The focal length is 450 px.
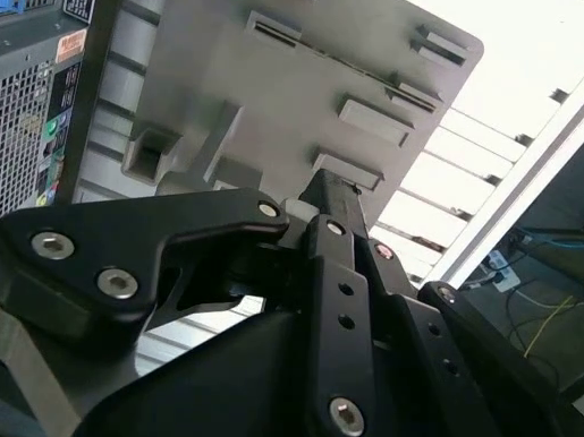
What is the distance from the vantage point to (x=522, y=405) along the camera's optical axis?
0.308 feet

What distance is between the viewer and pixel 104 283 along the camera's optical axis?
0.07 metres

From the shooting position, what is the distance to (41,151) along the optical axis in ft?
1.04

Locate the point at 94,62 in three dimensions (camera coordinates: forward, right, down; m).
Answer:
(0.323, -0.141, -0.112)

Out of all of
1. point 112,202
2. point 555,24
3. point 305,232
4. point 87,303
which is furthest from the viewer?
point 555,24

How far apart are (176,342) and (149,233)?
0.44 m

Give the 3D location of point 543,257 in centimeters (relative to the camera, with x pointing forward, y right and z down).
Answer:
(132.0, 75.2, 11.7)

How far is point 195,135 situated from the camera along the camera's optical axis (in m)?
0.36

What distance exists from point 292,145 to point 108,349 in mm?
295

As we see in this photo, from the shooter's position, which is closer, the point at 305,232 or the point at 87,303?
the point at 87,303

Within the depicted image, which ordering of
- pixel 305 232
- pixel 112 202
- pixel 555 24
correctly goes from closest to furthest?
pixel 112 202 → pixel 305 232 → pixel 555 24

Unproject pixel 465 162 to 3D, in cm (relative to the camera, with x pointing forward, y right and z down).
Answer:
(36.5, 14.2, -4.6)

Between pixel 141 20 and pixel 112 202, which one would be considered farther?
pixel 141 20

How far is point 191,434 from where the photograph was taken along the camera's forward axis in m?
0.06

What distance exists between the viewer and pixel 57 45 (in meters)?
0.28

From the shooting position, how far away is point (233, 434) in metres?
0.06

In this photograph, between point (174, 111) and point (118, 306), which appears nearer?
point (118, 306)

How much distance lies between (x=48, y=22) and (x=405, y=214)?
30.0 cm

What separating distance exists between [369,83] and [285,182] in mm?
105

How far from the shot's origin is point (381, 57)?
317 mm

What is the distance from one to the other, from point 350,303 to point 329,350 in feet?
0.06

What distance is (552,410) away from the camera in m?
0.09

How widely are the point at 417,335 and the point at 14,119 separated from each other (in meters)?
0.27
